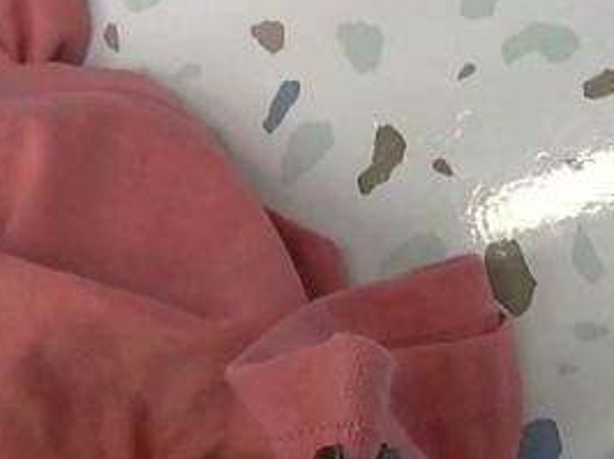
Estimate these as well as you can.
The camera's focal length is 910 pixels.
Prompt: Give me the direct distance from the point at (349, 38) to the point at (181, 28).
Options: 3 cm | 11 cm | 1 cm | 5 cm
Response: 5 cm

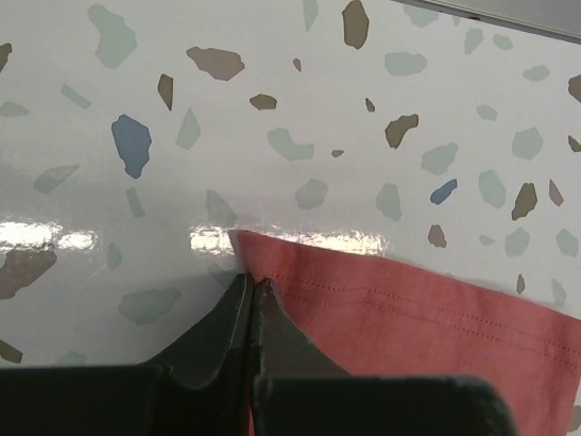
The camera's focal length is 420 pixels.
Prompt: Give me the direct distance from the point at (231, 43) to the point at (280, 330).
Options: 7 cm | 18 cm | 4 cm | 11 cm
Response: 11 cm

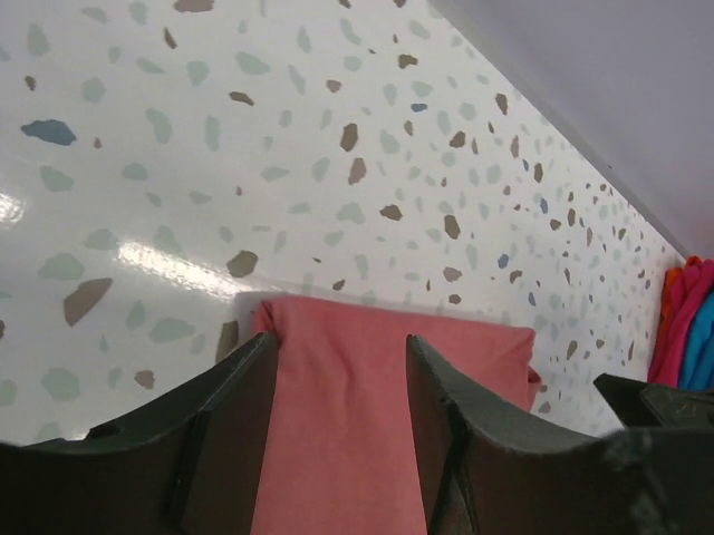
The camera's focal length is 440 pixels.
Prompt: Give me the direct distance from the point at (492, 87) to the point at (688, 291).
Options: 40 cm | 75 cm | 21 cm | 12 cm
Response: 40 cm

